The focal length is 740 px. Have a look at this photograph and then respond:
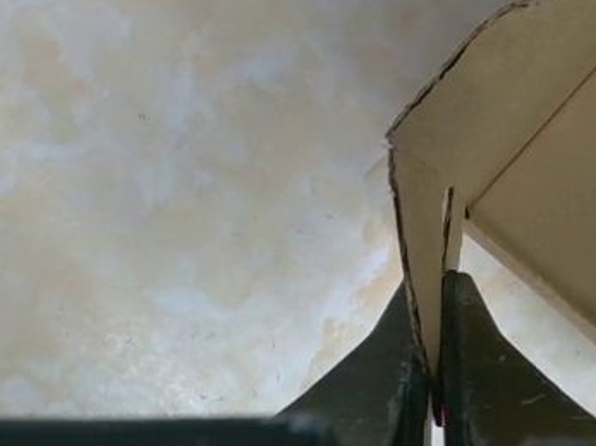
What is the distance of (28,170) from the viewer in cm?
27.1

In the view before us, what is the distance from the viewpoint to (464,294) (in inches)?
4.95

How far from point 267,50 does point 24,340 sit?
131 millimetres

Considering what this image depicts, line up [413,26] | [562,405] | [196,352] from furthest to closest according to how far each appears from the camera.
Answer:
[196,352]
[413,26]
[562,405]

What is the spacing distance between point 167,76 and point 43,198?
59mm

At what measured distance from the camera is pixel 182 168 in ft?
0.882

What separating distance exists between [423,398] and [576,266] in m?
0.197

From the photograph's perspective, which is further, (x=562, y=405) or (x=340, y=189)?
(x=340, y=189)

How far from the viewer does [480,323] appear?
0.110 meters

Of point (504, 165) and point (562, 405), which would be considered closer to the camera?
point (562, 405)

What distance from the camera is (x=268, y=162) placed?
26.7 cm

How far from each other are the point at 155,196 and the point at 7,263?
55mm

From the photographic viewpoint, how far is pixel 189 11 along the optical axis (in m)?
0.260

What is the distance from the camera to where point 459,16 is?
0.841 feet

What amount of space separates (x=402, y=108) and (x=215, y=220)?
0.077 meters

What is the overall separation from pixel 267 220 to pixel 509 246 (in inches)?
3.46

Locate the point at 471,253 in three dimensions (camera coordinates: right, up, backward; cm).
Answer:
(6.4, -1.1, -26.9)

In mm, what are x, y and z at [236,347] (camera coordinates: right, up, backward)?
(-21, -45, -278)

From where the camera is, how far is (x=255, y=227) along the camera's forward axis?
0.889 feet

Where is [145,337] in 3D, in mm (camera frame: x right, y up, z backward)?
(-52, -40, -278)

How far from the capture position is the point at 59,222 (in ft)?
0.897

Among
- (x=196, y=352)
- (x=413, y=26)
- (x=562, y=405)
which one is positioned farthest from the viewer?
(x=196, y=352)

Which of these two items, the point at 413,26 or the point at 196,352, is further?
the point at 196,352
